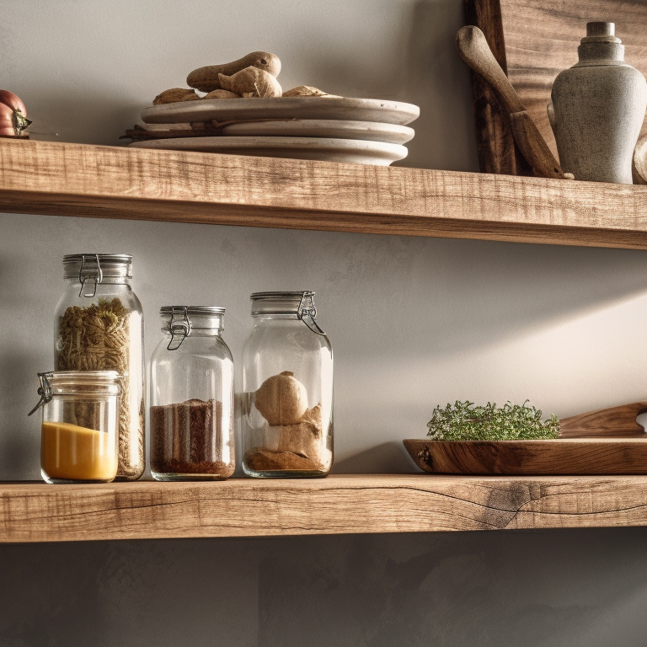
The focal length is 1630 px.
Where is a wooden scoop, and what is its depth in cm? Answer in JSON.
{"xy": [630, 413], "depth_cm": 178.0}
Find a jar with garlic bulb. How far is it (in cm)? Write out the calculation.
Pixel: (285, 390)
Opposite edges: (283, 292), (286, 477)
Apparent size = √((286 − 283)² + (477 − 292)²) = 185 px
Physical size ≈ 17.5 cm
Depth = focal length × physical size ÷ apparent size = 1630 × 17.5 ÷ 185 = 154.2 cm
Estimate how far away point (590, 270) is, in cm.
179.4
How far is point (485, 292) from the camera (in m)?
1.738
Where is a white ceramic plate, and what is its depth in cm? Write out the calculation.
Pixel: (287, 149)
Opposite edges: (132, 144), (406, 154)
Apparent size = √((406 − 132)² + (154 − 144)²) = 274 px
Physical size ≈ 25.1 cm
Depth = focal length × physical size ÷ apparent size = 1630 × 25.1 ÷ 274 = 149.3 cm
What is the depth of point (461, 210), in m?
1.508
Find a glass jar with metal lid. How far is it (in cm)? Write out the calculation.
Pixel: (104, 339)
Opposite edges: (84, 253), (136, 479)
Apparent size = √((136 − 84)² + (479 − 253)²) = 232 px
Physical size ≈ 21.0 cm
Depth = focal length × physical size ÷ apparent size = 1630 × 21.0 ÷ 232 = 147.5 cm
